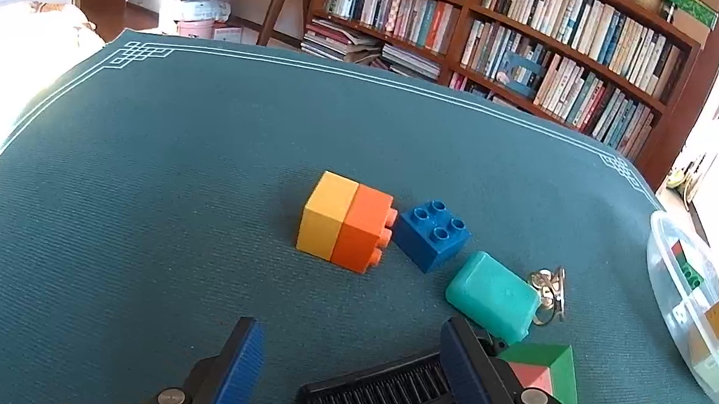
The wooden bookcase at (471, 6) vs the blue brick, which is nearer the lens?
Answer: blue brick
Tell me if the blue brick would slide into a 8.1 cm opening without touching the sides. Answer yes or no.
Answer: Yes.
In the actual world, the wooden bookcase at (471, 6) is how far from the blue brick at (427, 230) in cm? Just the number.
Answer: 130.1
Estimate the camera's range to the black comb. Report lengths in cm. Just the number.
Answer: 13.4
